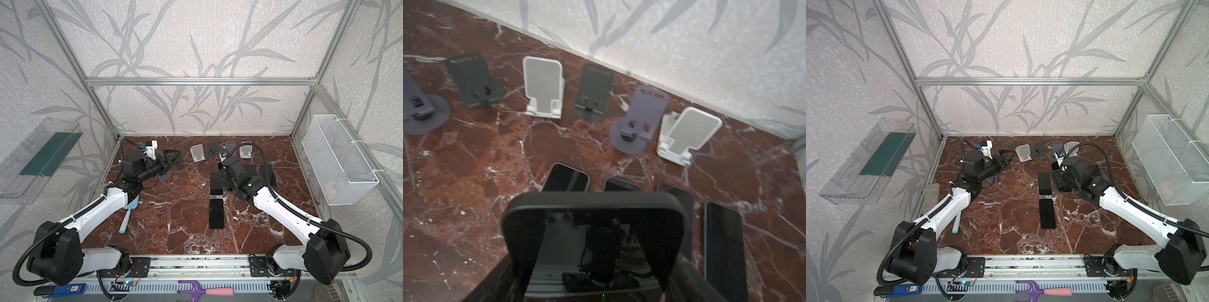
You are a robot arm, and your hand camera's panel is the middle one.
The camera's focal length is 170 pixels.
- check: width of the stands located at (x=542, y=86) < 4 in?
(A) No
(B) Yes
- B
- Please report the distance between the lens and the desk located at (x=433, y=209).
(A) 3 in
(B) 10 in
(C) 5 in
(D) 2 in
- B
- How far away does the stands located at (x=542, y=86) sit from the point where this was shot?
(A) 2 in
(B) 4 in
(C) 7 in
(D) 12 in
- D
